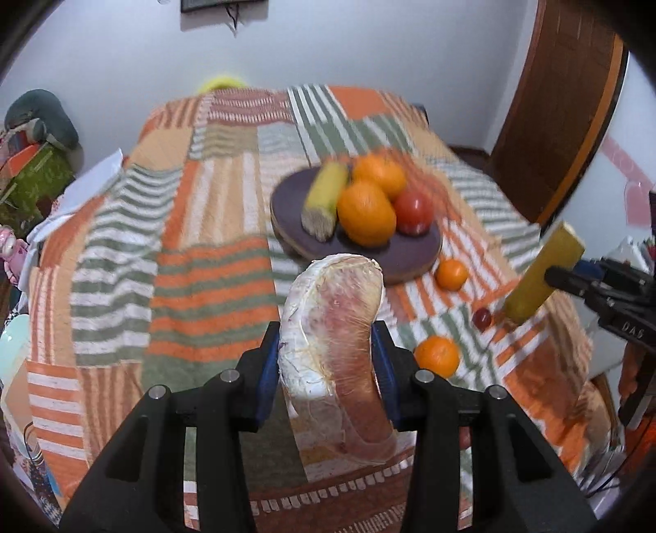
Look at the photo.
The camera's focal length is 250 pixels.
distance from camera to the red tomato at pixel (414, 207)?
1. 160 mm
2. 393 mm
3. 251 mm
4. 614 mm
3. 251 mm

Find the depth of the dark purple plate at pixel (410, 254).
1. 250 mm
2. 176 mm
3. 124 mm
1. 250 mm

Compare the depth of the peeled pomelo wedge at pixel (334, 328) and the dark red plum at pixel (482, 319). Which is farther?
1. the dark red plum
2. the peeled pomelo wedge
1. the dark red plum

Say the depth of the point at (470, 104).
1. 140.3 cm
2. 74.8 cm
1. 140.3 cm

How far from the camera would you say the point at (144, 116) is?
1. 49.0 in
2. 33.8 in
2. 33.8 in

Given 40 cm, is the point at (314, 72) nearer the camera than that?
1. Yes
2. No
2. No

